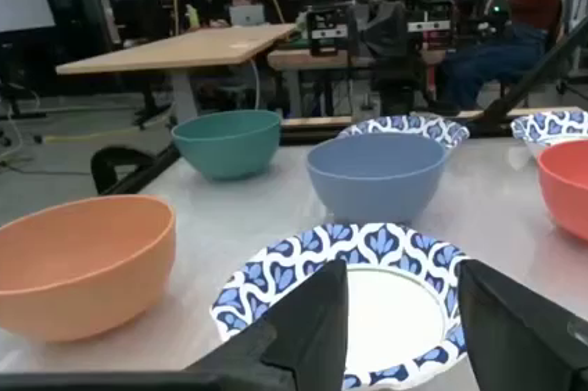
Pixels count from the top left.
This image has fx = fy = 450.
Of the blue bowl at (398, 158) and the blue-patterned bowl at (407, 261), the object located closer to the end-effector's fingertips is the blue-patterned bowl.
compared to the pink bowl at (25, 277), the blue-patterned bowl at (407, 261) is more to the right in this shot.
The pink bowl at (25, 277) is the target; the vertical direction the blue bowl at (398, 158) needs to travel in the image is down.
